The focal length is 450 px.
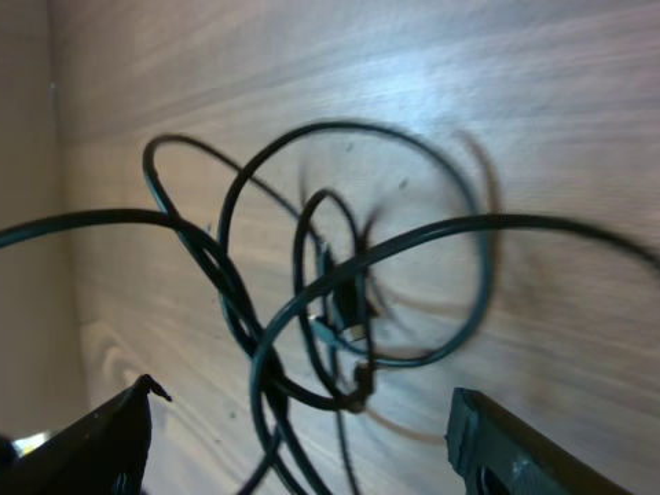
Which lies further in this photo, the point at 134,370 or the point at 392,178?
the point at 134,370

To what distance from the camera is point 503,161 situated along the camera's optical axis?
225 millimetres

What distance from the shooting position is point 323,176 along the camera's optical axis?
0.310m

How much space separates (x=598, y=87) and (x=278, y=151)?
212 mm

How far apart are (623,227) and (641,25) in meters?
0.080

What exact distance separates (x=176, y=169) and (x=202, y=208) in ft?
0.200

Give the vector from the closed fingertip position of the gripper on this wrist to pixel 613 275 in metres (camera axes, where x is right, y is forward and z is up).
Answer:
(0.129, 0.105, 0.022)

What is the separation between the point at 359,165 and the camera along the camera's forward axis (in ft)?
0.943

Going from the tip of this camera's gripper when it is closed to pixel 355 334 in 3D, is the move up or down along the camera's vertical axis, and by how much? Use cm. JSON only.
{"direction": "down", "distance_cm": 2.4}

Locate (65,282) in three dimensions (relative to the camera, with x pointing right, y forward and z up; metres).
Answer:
(-0.462, 0.750, -0.061)

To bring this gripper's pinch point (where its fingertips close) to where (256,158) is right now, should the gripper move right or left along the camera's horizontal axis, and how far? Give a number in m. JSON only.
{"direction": "left", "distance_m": 0.055}

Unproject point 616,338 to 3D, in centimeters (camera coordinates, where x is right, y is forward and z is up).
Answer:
(12.6, 20.2, -4.0)

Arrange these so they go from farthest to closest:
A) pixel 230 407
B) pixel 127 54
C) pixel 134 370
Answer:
pixel 134 370
pixel 127 54
pixel 230 407

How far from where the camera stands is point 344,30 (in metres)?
0.280

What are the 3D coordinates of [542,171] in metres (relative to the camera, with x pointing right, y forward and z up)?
(0.099, 0.214, 0.036)

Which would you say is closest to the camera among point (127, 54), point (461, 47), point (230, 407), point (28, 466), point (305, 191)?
point (28, 466)

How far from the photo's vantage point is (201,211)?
1.409 ft

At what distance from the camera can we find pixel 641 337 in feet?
0.643

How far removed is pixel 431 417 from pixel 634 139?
0.604 feet

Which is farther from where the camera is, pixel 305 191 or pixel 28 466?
pixel 305 191

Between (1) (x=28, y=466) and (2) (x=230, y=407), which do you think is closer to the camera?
(1) (x=28, y=466)

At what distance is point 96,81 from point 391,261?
0.507 metres

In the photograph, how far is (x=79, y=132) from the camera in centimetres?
64.4

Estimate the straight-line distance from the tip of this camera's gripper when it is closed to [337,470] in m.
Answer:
0.286

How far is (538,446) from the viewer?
7.0 centimetres

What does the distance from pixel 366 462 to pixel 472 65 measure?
0.268 m

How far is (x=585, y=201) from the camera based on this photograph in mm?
203
